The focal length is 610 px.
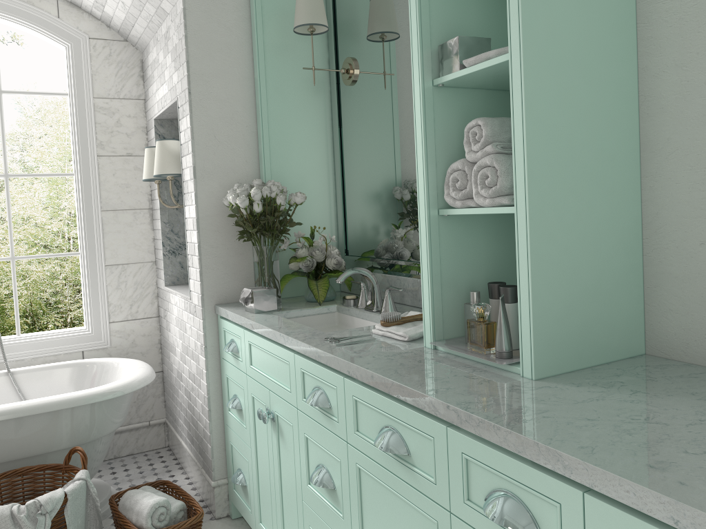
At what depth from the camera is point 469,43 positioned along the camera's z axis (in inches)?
73.0

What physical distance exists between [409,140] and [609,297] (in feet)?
4.35

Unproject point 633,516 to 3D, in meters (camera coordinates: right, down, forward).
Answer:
(0.46, 0.46, 1.01)

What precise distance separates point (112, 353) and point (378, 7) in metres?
2.82

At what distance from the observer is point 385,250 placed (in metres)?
3.05

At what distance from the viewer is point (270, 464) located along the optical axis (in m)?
2.61

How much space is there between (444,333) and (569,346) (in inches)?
17.9

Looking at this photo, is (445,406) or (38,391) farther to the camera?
(38,391)

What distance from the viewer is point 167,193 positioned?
3.99 metres

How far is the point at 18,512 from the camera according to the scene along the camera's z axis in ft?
7.88

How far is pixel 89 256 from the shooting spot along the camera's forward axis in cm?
404

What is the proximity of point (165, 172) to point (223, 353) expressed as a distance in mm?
1055

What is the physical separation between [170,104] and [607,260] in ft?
8.59

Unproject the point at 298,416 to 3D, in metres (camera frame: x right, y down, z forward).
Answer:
(-0.20, 0.67, 2.29)

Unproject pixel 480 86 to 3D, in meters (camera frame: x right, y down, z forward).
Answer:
(0.42, -0.50, 2.01)

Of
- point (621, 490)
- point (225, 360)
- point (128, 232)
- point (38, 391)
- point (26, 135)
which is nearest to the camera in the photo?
point (621, 490)

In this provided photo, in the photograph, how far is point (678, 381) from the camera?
152cm

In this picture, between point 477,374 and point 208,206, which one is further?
point 208,206

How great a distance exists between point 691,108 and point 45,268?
339 inches

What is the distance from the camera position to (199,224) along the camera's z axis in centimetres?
316

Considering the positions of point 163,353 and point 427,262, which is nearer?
point 427,262

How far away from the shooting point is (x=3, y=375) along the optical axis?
357cm

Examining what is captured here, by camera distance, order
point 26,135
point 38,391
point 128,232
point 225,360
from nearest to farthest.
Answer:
1. point 225,360
2. point 38,391
3. point 128,232
4. point 26,135
